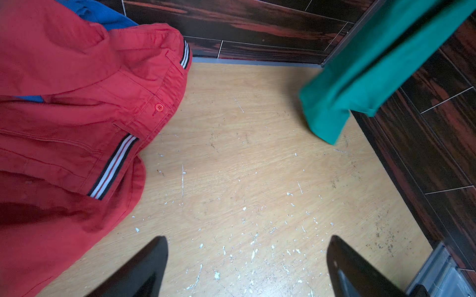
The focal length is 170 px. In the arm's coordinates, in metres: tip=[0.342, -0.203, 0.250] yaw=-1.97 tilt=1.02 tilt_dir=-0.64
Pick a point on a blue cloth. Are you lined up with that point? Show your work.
Blue cloth: pixel (91, 10)
Spot straight below the gripper: (188, 247)
Error right in the picture ~ -0.228 m
Error up in the picture ~ 0.348 m
Picture right, in the arm's axes = (cos(yaw), sin(yaw)) = (cos(-1.97), sin(-1.97)) = (-0.389, -0.921)
Picture up, in the arm's axes = (-sin(yaw), cos(yaw)) = (0.921, -0.389)
Move = error right * picture right + error up * picture up = -0.228 * (-0.389, -0.921) + 0.348 * (0.921, -0.389) = (0.409, 0.075) m
Goal = tip + move = (0.342, -0.203) + (0.409, 0.075) = (0.751, -0.128) m
Distance to move = sqrt(0.409**2 + 0.075**2) = 0.416 m
Lined up (within 0.02 m)? 0.416 >= 0.02, so no
